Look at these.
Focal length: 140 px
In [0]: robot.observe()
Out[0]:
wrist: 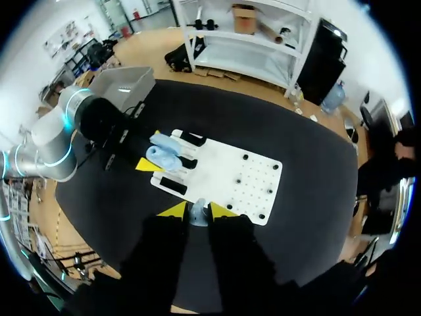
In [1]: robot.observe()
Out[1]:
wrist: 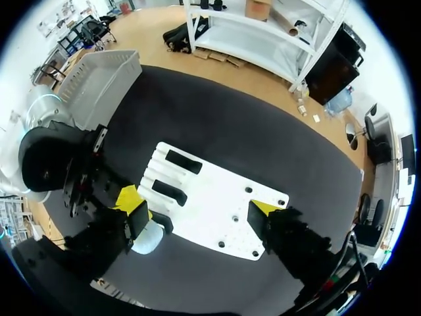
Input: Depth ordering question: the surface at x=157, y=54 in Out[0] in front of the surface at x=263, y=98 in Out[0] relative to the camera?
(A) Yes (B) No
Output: B
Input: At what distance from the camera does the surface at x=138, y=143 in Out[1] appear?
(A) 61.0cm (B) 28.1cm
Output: B
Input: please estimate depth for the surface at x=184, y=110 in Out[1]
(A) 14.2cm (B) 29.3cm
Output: B
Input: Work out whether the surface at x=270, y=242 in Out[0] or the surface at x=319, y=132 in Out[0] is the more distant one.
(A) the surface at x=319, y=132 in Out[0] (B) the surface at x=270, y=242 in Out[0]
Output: A
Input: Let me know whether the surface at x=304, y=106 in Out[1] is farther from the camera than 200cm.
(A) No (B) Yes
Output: A
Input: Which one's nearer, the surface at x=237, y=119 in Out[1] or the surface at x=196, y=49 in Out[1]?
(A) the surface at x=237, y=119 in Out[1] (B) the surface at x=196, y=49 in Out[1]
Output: A
